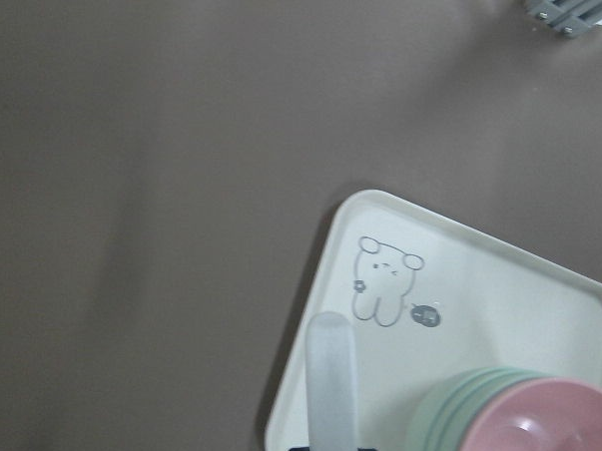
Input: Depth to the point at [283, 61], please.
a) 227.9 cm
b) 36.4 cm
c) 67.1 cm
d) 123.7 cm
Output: b)
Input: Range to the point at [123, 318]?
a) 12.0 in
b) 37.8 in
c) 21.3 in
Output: a)
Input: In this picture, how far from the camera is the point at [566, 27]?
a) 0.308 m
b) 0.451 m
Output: b)
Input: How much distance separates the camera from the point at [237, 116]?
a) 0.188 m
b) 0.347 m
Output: b)
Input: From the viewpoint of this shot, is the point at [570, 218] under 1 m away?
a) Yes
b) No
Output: a)
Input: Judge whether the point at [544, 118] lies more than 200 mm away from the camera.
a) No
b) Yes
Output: b)
